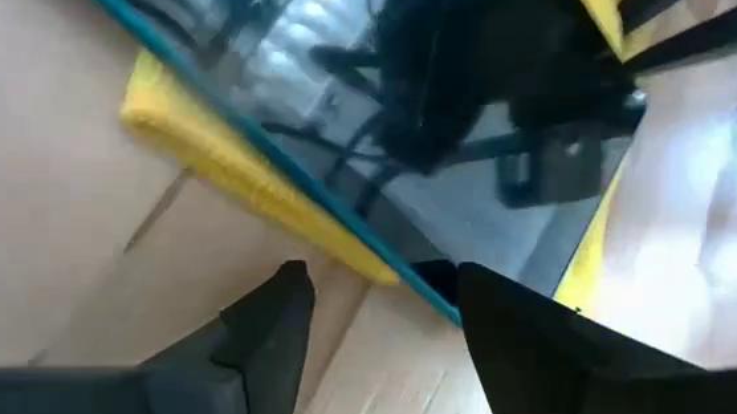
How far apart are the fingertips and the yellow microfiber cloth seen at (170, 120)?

6.4 centimeters from the fingertips.

